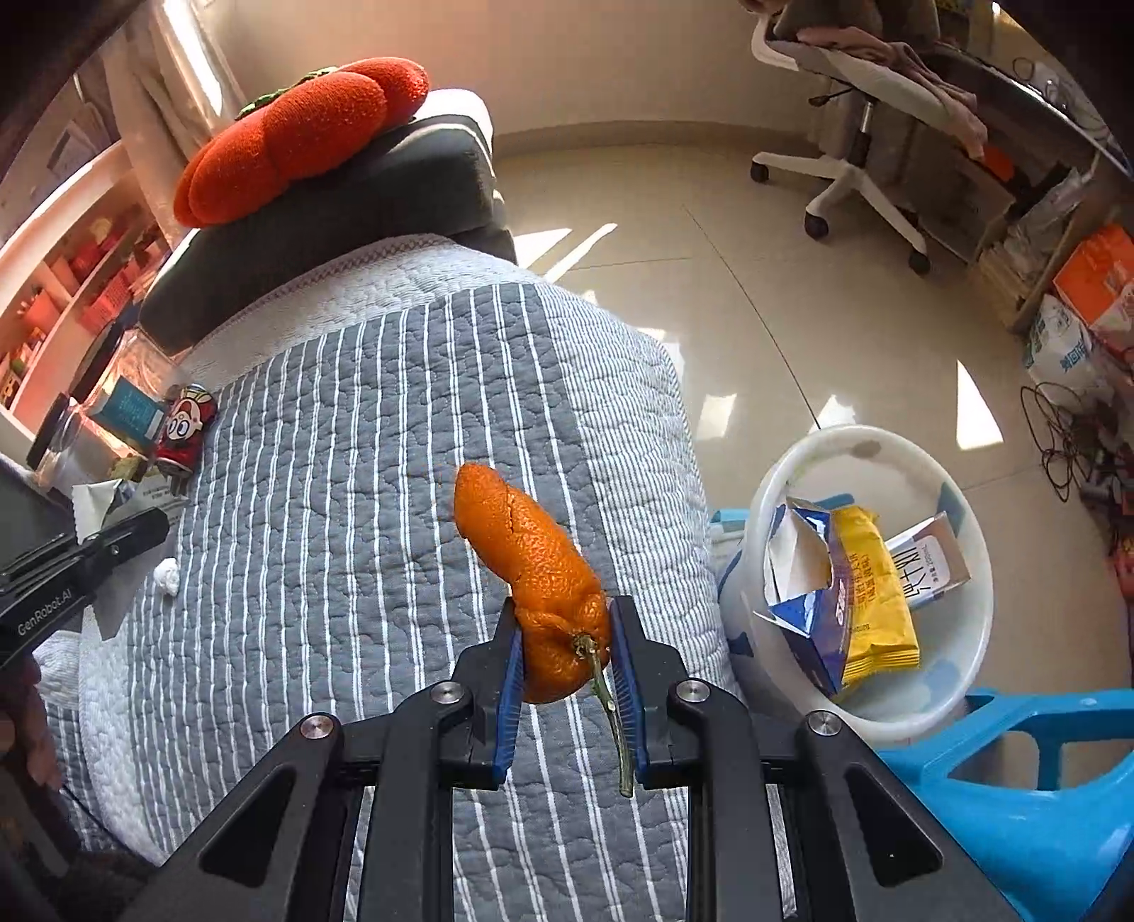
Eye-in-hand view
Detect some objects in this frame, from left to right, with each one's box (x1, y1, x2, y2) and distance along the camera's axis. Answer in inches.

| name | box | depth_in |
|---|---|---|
| white trash bin | [721, 425, 994, 747] | 9.5 |
| yellow snack bag | [832, 506, 919, 689] | 7.1 |
| white small box | [886, 512, 970, 610] | 7.9 |

